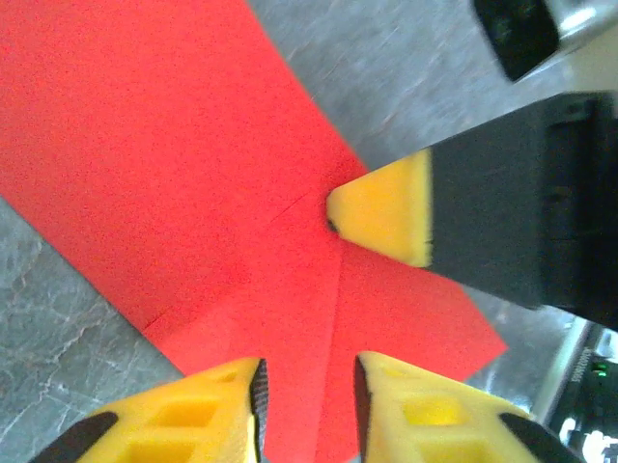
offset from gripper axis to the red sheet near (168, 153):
left: 50 mm; up: 39 mm
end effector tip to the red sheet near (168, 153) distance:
88 mm
